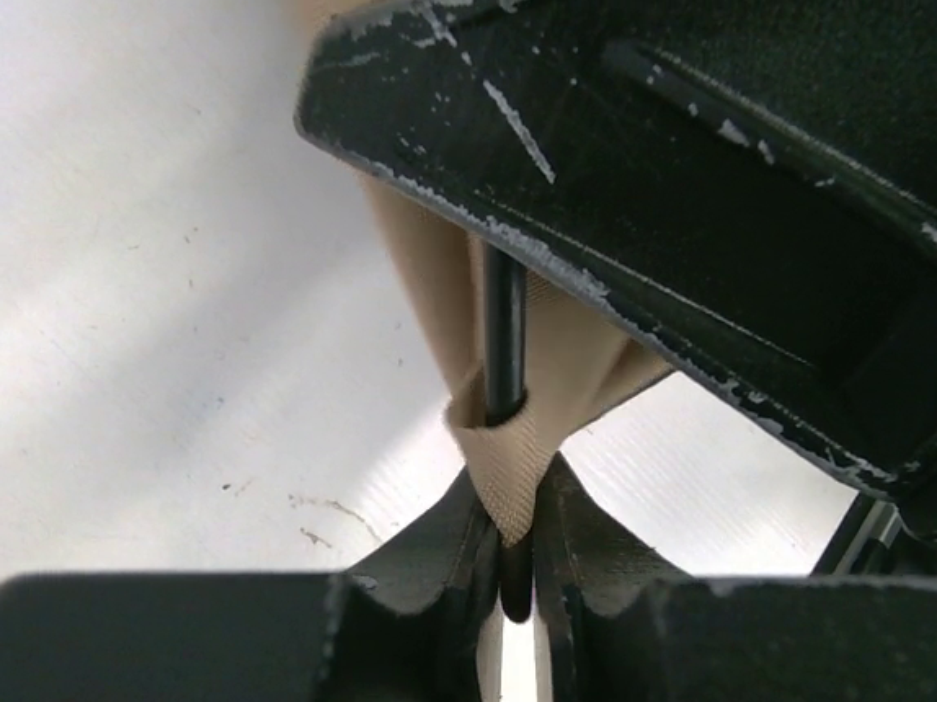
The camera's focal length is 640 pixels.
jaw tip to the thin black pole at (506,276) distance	63 millimeters.
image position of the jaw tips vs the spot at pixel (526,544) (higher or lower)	Higher.
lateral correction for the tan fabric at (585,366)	Right 13 millimeters.
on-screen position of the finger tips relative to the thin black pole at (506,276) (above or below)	Below.
